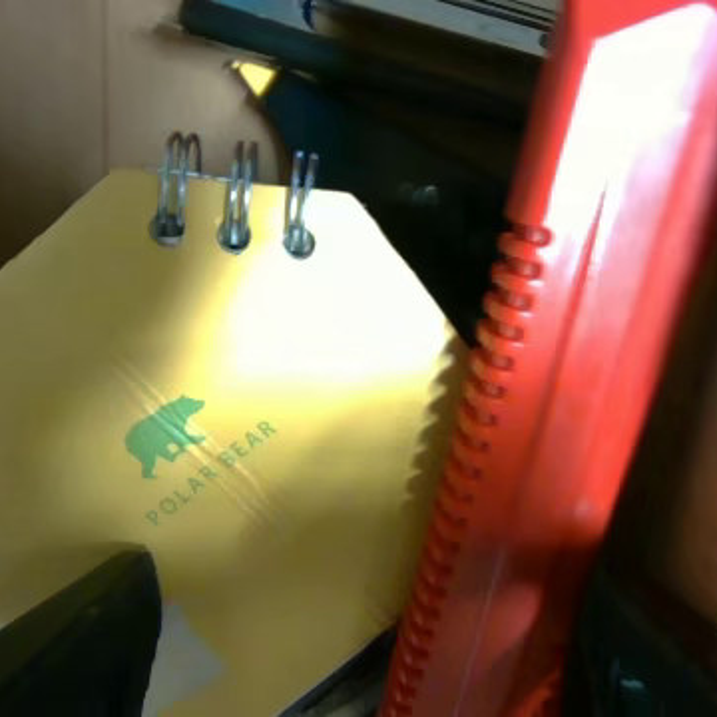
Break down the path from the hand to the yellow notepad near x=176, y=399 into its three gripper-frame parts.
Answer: left by 2.6 cm, up by 2.8 cm, forward by 0.7 cm
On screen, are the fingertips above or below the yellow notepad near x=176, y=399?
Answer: below
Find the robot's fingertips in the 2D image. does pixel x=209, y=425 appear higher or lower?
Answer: higher
